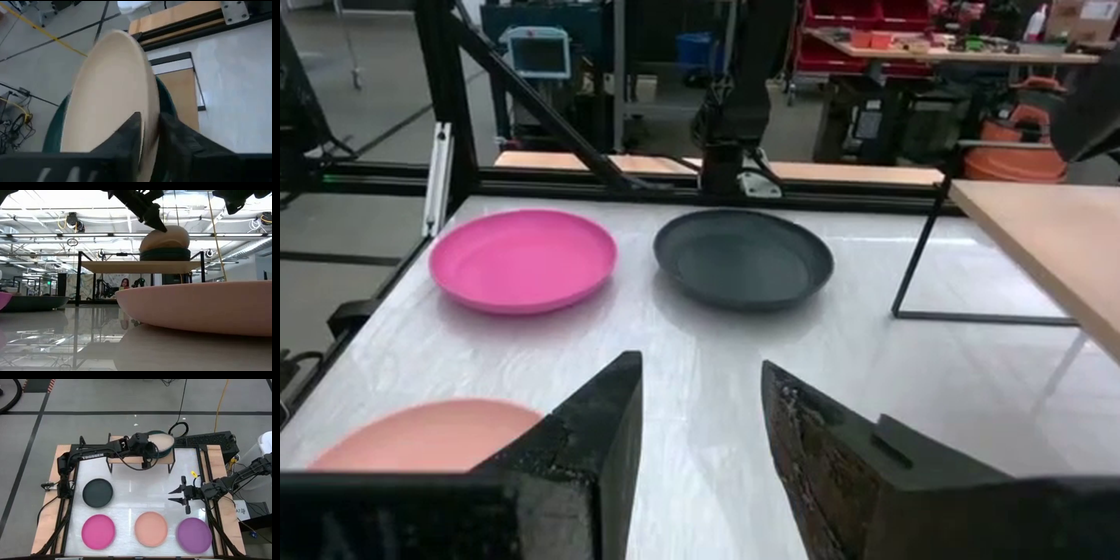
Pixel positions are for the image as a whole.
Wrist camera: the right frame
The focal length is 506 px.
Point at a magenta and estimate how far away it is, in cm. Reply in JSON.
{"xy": [523, 257], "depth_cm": 54.5}
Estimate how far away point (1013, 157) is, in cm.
221.5
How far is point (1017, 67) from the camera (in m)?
2.432
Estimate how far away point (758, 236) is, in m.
0.583
